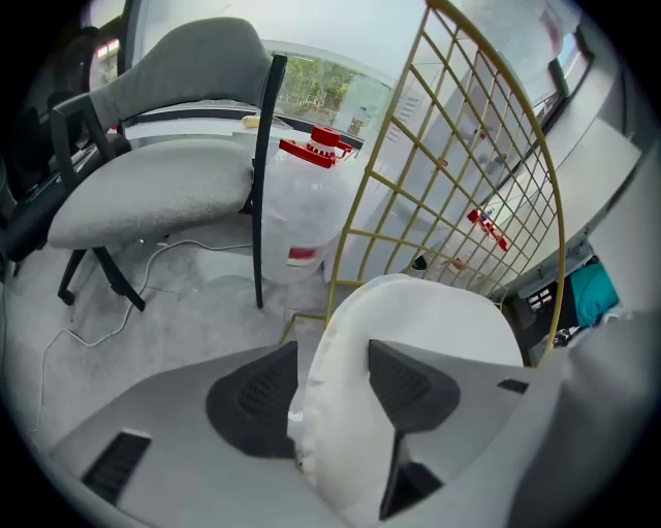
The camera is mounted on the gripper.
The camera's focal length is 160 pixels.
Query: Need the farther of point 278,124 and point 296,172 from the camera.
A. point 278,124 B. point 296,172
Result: A
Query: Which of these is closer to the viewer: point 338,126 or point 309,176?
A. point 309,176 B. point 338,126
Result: A
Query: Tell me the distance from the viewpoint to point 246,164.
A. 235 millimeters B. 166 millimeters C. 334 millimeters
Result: A
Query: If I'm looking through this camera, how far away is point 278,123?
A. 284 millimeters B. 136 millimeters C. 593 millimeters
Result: C
